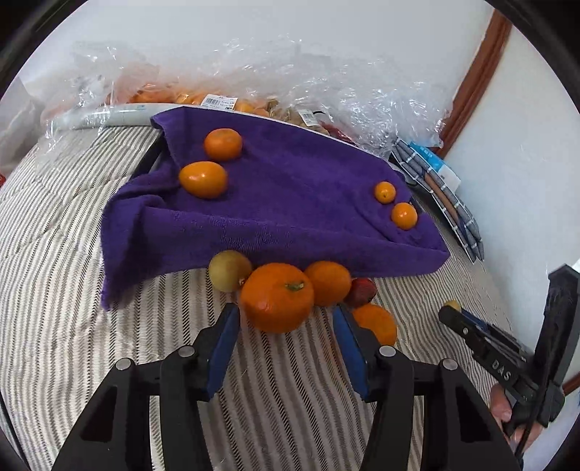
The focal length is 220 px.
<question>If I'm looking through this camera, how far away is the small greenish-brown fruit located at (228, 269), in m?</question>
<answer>About 0.126m from the camera.</answer>
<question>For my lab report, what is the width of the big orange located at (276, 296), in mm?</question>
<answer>Somewhere near 39mm.</answer>
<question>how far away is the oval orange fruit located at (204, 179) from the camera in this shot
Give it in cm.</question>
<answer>Its depth is about 16.1cm.</answer>
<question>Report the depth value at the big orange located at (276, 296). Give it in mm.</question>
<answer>The depth is 113mm.</answer>
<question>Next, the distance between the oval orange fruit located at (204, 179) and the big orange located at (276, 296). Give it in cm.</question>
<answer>That's roughly 11.1cm.</answer>
